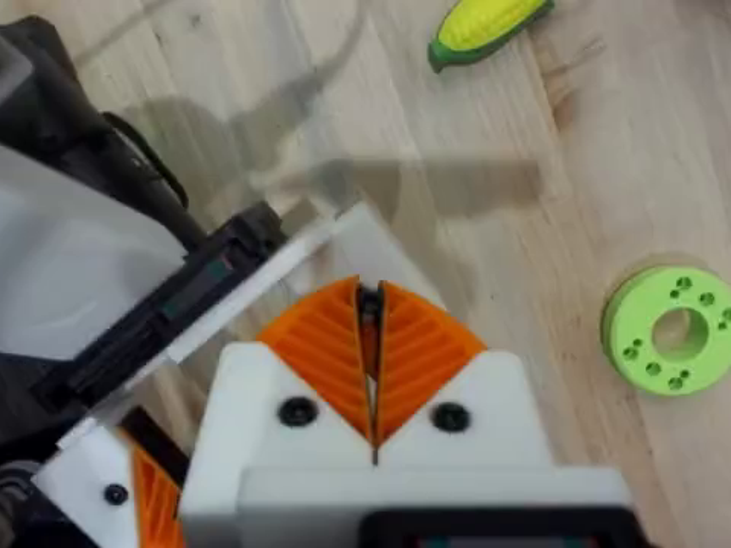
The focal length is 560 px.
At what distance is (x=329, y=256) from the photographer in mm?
197

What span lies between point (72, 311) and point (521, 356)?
30.4 cm

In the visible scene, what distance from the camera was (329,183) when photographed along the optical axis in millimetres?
376

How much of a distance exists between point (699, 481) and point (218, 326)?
0.392 metres

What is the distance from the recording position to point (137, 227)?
179 mm

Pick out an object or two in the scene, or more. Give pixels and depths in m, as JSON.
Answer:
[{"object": "yellow-green vegetable", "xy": [485, 28], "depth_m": 0.328}, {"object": "lime-green disc", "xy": [672, 329], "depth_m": 0.390}]

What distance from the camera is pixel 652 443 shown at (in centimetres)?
40.8

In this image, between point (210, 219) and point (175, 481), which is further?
point (210, 219)

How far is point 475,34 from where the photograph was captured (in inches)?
12.95

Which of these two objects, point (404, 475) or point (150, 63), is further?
point (150, 63)

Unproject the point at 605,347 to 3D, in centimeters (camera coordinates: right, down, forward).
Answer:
(16.7, 5.2, 39.2)

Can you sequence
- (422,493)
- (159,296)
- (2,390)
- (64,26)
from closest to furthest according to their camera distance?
(422,493), (159,296), (64,26), (2,390)

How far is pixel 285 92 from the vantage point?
36.6 cm

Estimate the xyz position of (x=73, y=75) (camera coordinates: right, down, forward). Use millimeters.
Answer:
(-191, -131, 361)

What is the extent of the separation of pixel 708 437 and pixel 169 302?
397mm

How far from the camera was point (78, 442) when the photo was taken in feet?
0.724

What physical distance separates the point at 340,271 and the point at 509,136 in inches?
8.67

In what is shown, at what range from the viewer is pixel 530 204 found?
1.240 ft
